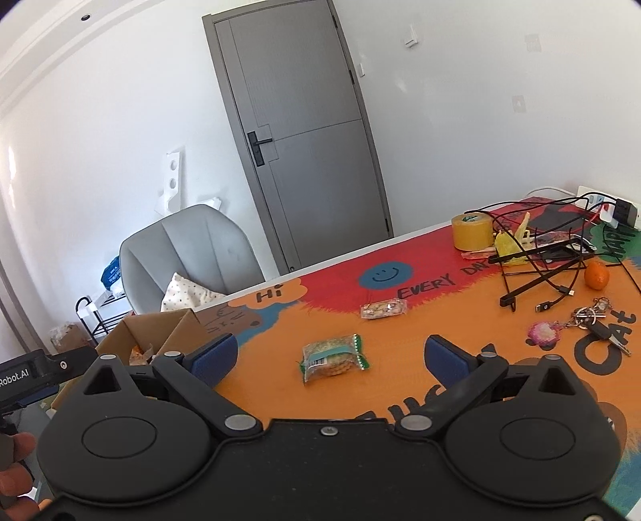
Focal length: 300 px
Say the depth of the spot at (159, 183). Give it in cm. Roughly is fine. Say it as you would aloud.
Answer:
One hundred sixty-eight centimetres
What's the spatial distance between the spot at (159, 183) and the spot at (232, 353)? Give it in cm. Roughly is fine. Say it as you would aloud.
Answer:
One hundred ninety-six centimetres
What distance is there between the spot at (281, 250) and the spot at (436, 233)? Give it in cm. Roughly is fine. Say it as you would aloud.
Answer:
One hundred fifty-two centimetres
